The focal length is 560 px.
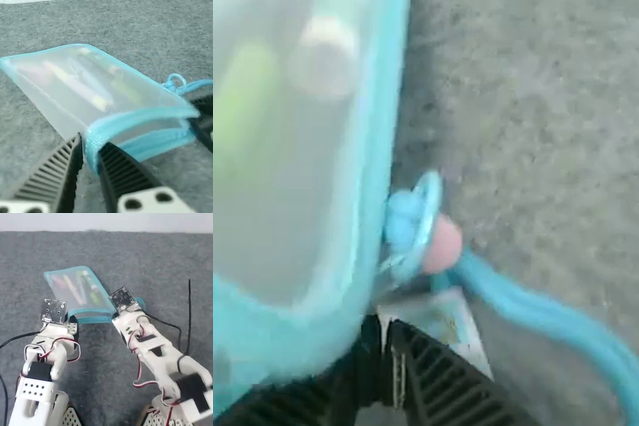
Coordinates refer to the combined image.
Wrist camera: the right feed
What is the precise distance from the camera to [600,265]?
0.188 m

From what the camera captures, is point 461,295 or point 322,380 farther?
point 461,295

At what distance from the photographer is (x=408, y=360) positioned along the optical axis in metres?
0.112

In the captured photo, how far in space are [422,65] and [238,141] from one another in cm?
8.5

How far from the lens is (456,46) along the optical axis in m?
0.223

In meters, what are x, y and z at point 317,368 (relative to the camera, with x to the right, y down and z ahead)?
(-0.022, 0.031, 0.110)

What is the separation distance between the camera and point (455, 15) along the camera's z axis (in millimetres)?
231

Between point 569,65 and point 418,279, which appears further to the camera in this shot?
point 569,65

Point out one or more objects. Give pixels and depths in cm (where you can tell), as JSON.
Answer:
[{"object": "small tag", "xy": [438, 316], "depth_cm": 16.5}, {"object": "pink bead", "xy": [443, 247]}]

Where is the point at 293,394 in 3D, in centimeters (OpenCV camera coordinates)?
(-2.4, 3.3, 10.1)

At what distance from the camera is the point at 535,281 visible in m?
0.179

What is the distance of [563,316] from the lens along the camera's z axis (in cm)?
15.9

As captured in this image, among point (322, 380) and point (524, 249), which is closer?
point (322, 380)

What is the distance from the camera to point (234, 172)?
5.96 inches

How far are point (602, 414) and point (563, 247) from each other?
0.179ft

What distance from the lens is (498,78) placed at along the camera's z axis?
0.219m

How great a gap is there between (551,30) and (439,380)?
0.179 meters
